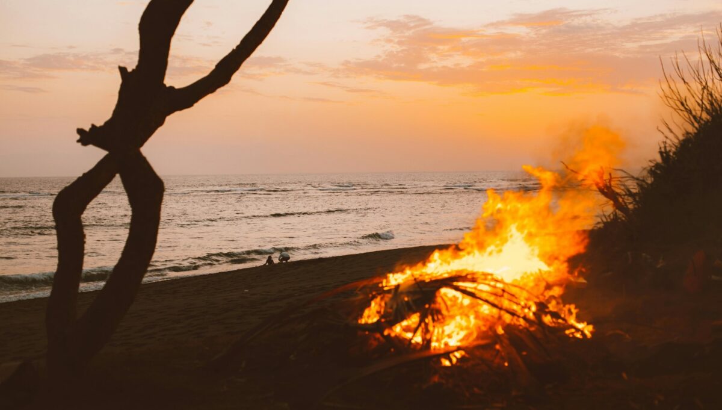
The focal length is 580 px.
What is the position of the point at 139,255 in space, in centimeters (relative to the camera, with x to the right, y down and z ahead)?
(-183, 42, 484)

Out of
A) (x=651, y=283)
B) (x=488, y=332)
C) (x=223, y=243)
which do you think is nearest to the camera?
(x=488, y=332)

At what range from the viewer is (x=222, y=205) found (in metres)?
49.7

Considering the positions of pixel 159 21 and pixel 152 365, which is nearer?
pixel 159 21

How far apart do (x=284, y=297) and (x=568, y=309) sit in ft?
17.2

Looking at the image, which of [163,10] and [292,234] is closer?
[163,10]

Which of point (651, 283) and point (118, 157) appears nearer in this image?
point (118, 157)

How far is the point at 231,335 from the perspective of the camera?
7160 mm

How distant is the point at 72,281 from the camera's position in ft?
16.0

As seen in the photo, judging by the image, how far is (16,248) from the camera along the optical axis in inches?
910

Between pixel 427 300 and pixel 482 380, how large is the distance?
0.83 m

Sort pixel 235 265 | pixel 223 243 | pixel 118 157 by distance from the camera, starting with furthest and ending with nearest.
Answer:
pixel 223 243 → pixel 235 265 → pixel 118 157

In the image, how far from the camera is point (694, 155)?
1012cm

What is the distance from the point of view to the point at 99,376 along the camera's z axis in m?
5.27

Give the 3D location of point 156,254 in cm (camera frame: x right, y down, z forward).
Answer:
(-760, 184, 2173)

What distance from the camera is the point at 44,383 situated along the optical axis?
503cm

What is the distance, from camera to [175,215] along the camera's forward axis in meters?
39.8

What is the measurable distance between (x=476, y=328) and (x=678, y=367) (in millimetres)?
1860

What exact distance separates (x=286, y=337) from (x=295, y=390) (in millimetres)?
1152

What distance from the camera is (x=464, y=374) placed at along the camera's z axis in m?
5.06

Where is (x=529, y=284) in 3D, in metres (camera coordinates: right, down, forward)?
(1.90, 0.90, 6.59)

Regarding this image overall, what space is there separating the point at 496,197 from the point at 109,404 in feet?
15.1

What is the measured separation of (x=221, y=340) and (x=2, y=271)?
1444 cm
